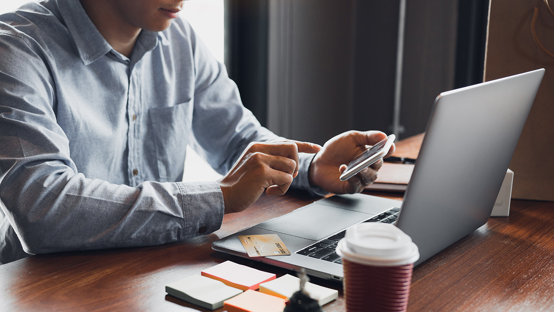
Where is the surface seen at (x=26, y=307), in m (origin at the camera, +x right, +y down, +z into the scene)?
(-0.31, 0.19, 0.57)

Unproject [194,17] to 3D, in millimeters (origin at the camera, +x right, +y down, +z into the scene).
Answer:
(-406, -677, 2266)

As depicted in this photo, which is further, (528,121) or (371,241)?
(528,121)

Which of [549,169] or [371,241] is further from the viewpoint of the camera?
[549,169]

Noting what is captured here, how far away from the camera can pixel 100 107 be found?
114 centimetres

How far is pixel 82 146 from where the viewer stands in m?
1.11

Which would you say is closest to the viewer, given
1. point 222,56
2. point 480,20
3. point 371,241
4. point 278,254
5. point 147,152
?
point 371,241

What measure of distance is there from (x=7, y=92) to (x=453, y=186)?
0.78m

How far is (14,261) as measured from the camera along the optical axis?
70 centimetres

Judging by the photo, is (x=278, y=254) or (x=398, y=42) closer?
(x=278, y=254)

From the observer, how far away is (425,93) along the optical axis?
332 centimetres

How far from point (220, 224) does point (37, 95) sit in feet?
1.43

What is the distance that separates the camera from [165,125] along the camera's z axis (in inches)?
51.5

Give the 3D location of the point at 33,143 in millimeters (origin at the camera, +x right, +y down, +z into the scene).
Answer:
(-431, -23, 819)

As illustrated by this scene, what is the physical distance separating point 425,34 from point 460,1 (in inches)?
11.8

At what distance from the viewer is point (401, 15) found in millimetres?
3219

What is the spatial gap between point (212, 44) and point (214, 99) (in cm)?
100

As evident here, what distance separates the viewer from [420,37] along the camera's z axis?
3264mm

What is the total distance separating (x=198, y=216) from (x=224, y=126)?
2.04 ft

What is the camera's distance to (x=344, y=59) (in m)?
2.96

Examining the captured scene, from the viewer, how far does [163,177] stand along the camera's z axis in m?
1.35

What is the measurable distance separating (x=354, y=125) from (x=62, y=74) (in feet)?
7.73

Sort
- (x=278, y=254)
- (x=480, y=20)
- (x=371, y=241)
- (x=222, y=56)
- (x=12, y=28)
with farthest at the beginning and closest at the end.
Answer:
(x=480, y=20) → (x=222, y=56) → (x=12, y=28) → (x=278, y=254) → (x=371, y=241)
